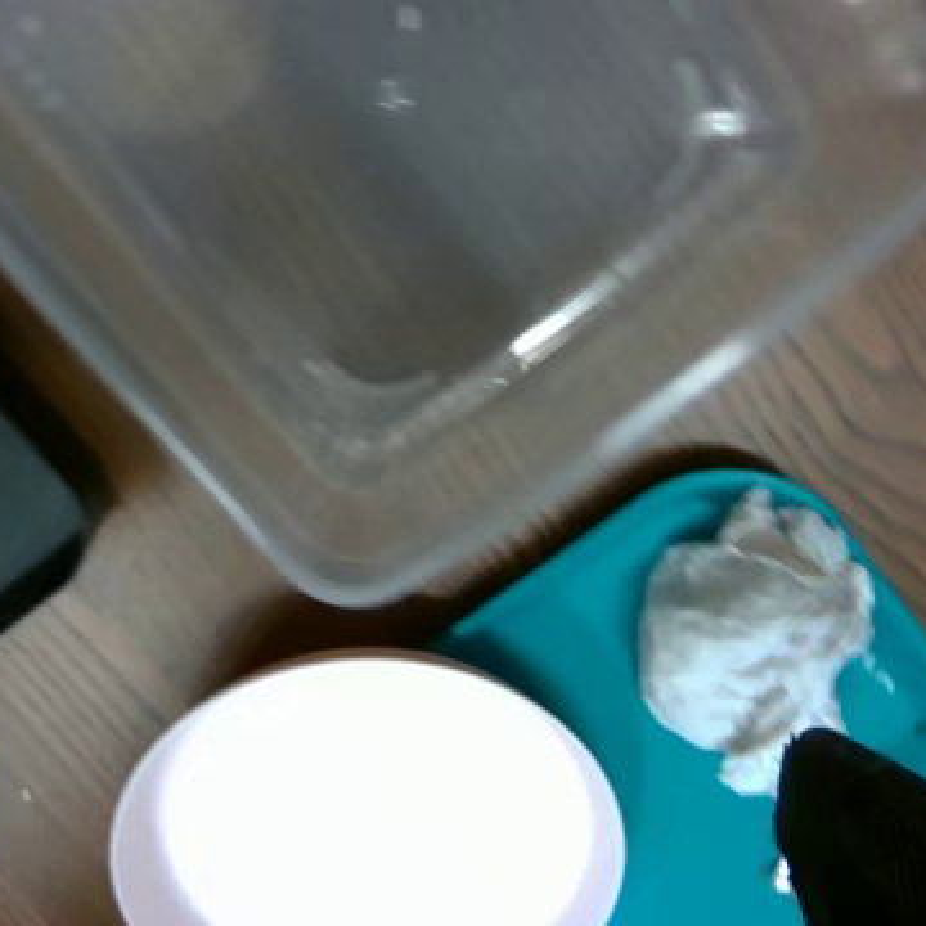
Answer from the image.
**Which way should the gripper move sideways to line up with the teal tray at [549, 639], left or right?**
right

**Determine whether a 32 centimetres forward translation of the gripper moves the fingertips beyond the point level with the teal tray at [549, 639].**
yes

